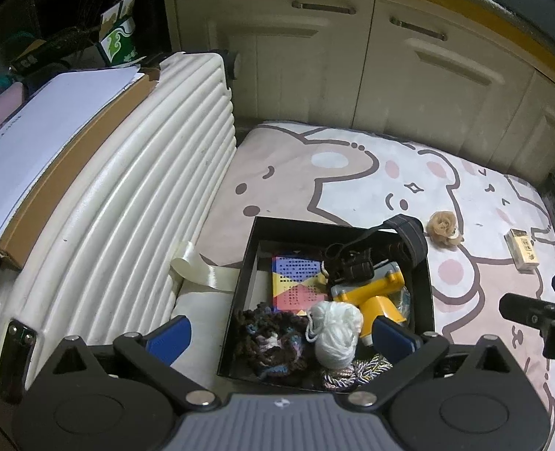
(1) does the camera sit more than 60 cm from the brown hair scrunchie at column 444, row 227
Write 1 for yes and 0 for no.
Solution: 0
(2) What's the depth to the black box at column 245, row 280 (cm)?
Solution: 27.4 cm.
(3) Quick one: depth of the black strap at column 411, row 232 (cm)?
Solution: 24.6 cm.
(4) Distance of pixel column 104, row 314 from the lens (cm)?
Solution: 18.2 cm.
(5) Could you estimate how far the white yarn ball at column 335, row 333 is from the camera (cm)?
Solution: 21.4 cm.
(6) Say the depth of the colourful card at column 295, row 280. Give it in cm.
Solution: 29.1 cm.
(7) Say the depth of the white ribbed suitcase at column 128, row 207. Give it in cm.
Solution: 20.9 cm.
(8) Report the depth difference of pixel column 373, row 246 with respect to pixel column 100, row 236. Give it in cm.
Solution: 9.1 cm.
